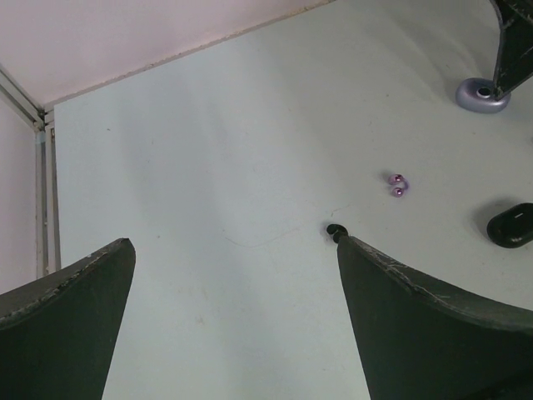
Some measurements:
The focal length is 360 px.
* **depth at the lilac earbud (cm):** 45.6
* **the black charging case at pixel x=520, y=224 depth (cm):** 38.6
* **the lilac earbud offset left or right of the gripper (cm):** right 20.7
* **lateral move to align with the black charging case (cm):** right 30.8
